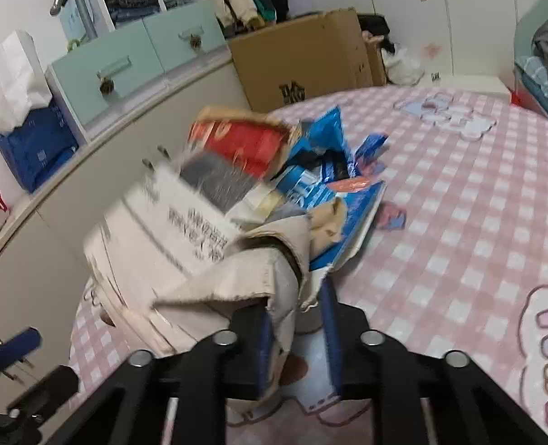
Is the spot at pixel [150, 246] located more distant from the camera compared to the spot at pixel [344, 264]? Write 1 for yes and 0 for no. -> 0
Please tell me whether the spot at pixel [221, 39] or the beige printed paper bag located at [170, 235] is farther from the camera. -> The spot at pixel [221, 39].
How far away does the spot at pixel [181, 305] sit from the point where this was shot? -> 12.6 cm.
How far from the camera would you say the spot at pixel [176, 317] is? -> 12.7 cm.
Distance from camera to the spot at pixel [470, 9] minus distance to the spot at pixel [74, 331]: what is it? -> 61.5 cm.
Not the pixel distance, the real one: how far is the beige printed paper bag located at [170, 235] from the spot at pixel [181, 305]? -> 3.8 cm.
